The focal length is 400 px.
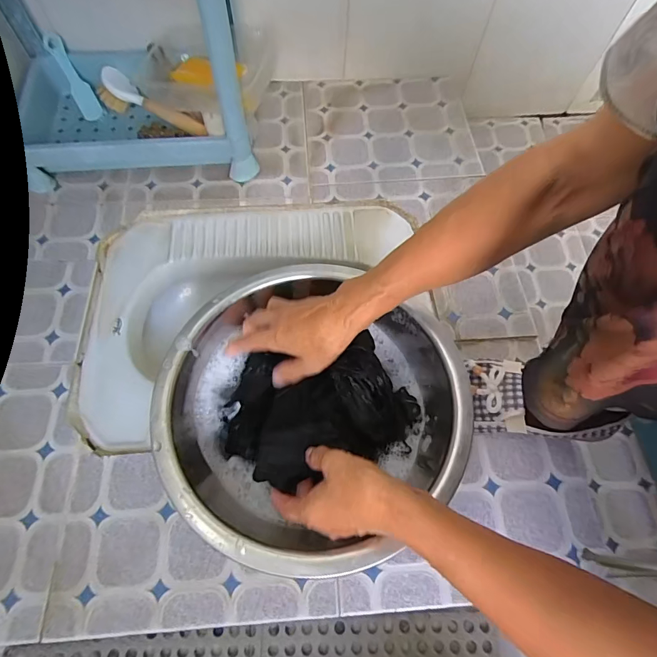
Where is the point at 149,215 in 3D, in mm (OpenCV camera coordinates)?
(-294, -186, 655)

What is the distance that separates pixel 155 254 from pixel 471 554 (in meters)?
0.580

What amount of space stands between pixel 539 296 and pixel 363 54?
69.5cm

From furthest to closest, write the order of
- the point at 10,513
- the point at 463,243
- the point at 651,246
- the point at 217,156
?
the point at 217,156 → the point at 10,513 → the point at 463,243 → the point at 651,246

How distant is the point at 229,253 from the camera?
0.630 meters

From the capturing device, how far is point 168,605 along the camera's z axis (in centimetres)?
41.4

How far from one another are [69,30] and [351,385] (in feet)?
2.682

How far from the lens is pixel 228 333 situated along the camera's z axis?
50.1 cm

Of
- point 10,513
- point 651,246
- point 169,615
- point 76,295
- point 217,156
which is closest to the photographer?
point 651,246

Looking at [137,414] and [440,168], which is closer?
[137,414]

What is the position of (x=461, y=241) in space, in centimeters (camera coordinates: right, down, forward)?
(11.6, -7.5, 34.6)

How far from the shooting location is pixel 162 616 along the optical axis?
410mm

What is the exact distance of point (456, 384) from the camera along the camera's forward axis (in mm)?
426

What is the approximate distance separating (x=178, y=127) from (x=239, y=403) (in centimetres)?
52.7

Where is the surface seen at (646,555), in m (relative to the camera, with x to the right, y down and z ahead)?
(0.435, 0.311, 0.545)

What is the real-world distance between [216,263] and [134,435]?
11.00 inches

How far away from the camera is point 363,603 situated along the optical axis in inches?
16.50

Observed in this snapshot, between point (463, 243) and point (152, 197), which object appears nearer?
point (463, 243)

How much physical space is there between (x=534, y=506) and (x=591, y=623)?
237 mm

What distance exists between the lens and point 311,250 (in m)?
0.625

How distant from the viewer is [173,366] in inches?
17.19

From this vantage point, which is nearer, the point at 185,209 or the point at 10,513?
the point at 10,513

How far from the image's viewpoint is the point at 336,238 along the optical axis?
629 millimetres
